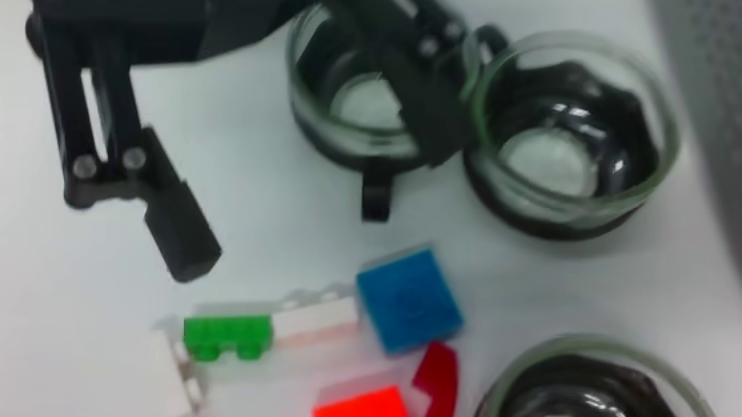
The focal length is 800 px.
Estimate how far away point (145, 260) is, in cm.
32.2
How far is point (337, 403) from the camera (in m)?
0.283
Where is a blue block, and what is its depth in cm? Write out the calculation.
Location: (412, 307)
Opposite edges: (392, 262), (427, 342)
Apparent size = sqrt((427 - 392)^2 + (342 - 262)^2) = 87 px
True size ≈ 3.3 cm
Distance = focal length * true size / apparent size = 800 * 3.3 / 87 = 30.3 cm
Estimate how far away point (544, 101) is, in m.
0.336
